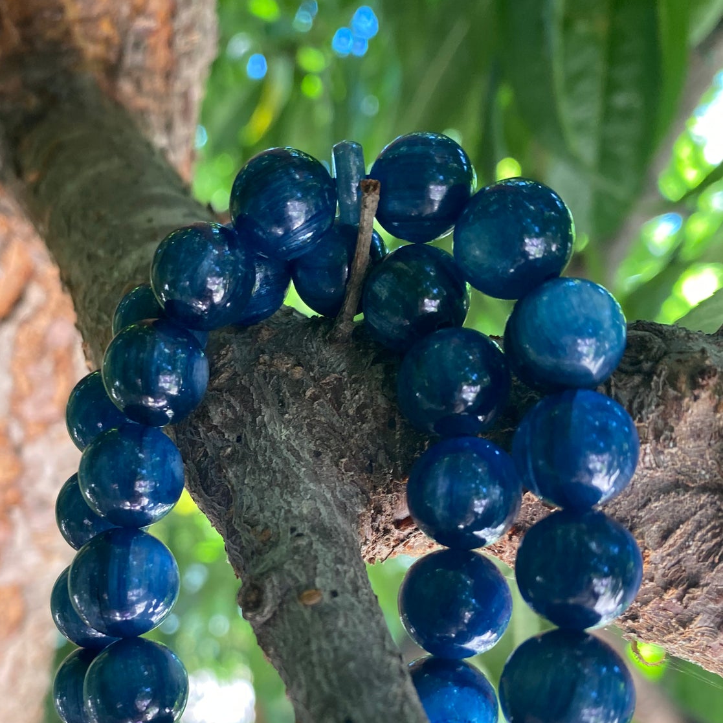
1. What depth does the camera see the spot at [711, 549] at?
5.0in
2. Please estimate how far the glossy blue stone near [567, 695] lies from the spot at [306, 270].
1.8in
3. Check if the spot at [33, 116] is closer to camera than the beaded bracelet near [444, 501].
no
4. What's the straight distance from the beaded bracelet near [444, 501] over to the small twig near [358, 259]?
0.8in
